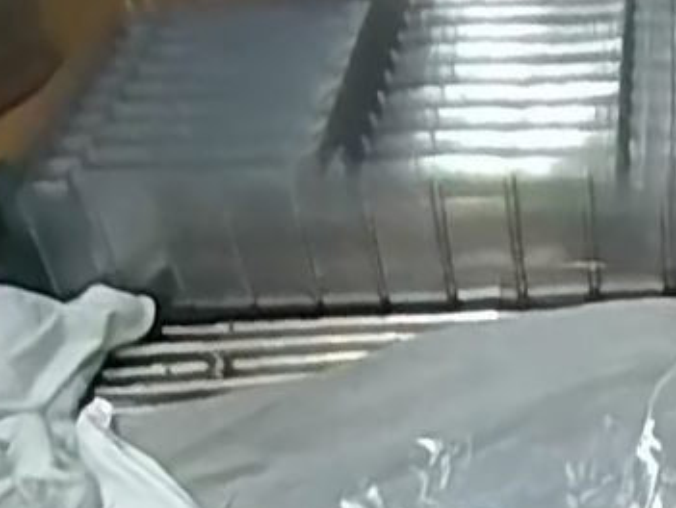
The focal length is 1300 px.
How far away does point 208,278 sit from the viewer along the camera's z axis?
54.6cm

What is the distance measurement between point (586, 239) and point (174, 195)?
0.546 feet

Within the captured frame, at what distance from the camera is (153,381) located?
0.53 m

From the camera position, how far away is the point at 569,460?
17.22 inches

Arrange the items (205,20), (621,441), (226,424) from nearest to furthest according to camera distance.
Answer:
(621,441) < (226,424) < (205,20)

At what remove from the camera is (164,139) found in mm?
551

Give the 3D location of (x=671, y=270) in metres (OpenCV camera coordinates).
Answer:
(0.131, 0.006, 0.504)

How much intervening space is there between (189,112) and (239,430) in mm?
153

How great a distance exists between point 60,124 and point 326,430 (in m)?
0.20

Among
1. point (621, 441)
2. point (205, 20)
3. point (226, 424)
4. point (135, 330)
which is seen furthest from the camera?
point (205, 20)

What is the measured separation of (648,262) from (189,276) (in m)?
0.19

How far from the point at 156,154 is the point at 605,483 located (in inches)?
9.22

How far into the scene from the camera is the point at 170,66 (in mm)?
606

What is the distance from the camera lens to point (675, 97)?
0.53m

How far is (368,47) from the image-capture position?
1.927 feet

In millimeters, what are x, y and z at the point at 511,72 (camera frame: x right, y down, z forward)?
(74, -77, 555)

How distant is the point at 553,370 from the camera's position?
47.3 cm

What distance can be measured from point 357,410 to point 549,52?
0.617ft

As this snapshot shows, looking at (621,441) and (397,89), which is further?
(397,89)

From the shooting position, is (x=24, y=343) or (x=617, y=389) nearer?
(x=617, y=389)

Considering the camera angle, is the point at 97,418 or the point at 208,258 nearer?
the point at 97,418

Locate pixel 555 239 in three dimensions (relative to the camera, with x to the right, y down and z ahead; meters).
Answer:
(0.085, -0.006, 0.504)

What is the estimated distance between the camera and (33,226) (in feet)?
1.80
